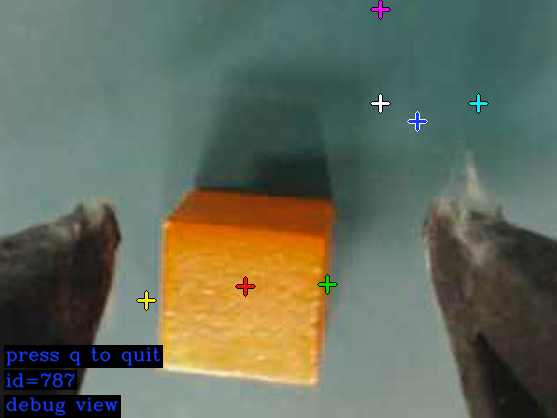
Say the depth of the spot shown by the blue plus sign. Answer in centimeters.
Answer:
approx. 19.3 centimeters
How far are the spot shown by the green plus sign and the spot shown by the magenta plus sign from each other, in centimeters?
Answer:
approx. 4.7 centimeters
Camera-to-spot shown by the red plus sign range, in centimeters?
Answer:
approx. 17.8 centimeters
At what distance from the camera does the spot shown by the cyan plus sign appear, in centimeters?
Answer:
approx. 19.1 centimeters
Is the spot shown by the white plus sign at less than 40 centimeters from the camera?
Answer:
yes
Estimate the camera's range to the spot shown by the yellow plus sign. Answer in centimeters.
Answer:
approx. 20.6 centimeters
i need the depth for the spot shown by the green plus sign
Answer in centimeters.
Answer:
approx. 19.7 centimeters
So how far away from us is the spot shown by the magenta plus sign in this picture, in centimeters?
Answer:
approx. 18.9 centimeters
